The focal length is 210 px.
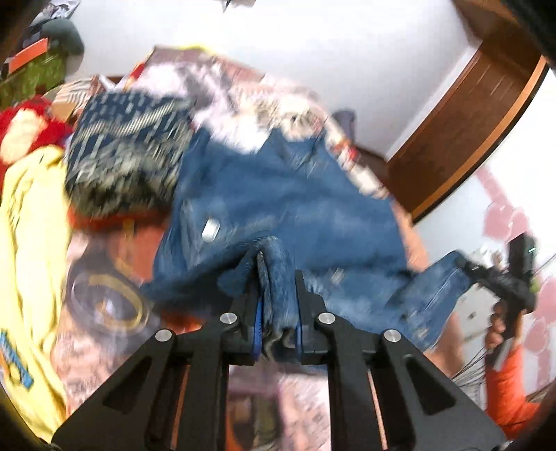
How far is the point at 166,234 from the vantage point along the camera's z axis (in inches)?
9.06

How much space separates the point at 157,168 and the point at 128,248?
0.121m

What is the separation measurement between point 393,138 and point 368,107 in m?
0.591

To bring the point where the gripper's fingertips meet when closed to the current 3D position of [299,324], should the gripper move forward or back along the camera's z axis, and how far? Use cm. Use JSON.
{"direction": "back", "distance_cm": 5.6}

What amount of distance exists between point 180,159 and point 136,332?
21.3cm

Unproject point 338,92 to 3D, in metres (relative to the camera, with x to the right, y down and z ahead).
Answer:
(0.482, -1.054, 1.423)

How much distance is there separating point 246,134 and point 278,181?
0.591 feet

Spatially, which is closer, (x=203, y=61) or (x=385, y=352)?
(x=385, y=352)

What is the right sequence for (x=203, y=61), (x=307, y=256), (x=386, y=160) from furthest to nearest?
(x=386, y=160), (x=203, y=61), (x=307, y=256)

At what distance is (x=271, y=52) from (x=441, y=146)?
1669 millimetres

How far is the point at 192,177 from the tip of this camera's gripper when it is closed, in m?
0.167

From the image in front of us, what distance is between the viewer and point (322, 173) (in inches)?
15.16

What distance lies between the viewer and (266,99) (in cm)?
57.6

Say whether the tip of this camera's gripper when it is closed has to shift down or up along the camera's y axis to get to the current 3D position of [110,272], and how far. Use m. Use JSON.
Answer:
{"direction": "down", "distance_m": 0.027}

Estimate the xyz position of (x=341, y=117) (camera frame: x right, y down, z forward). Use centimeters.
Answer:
(49.1, -83.6, 147.5)

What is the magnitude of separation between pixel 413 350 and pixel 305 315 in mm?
44

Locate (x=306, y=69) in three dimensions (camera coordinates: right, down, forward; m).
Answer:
(0.200, -1.107, 1.225)

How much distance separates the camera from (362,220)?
394mm

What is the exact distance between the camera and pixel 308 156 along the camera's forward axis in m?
0.382

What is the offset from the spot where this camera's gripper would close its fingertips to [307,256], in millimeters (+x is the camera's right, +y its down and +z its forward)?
(38, 8, 150)

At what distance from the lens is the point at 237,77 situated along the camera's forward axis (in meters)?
0.573

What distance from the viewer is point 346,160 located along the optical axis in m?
0.637

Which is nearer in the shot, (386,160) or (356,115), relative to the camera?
(356,115)

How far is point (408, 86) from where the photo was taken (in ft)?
4.529

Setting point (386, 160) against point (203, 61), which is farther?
point (386, 160)

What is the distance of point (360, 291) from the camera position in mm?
287

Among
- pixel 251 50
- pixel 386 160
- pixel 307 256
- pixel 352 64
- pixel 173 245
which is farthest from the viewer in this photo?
pixel 386 160
